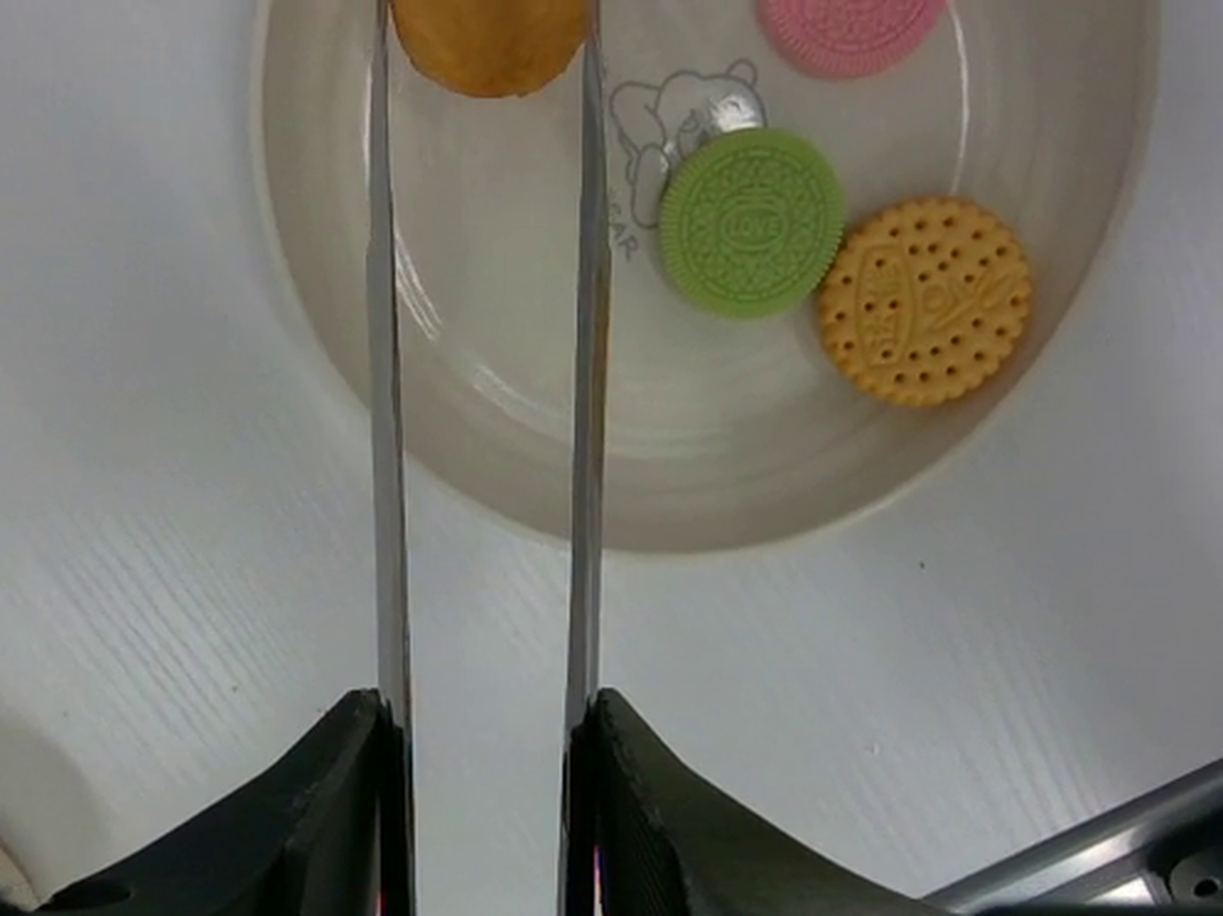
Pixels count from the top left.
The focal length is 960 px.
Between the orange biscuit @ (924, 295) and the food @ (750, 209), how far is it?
4.6 centimetres

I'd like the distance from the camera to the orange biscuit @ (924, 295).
22.4 centimetres

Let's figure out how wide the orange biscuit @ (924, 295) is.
4.6 centimetres

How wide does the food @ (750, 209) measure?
4.3 centimetres

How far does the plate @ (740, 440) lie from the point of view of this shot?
25.1 centimetres

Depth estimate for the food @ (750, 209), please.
22.6 centimetres

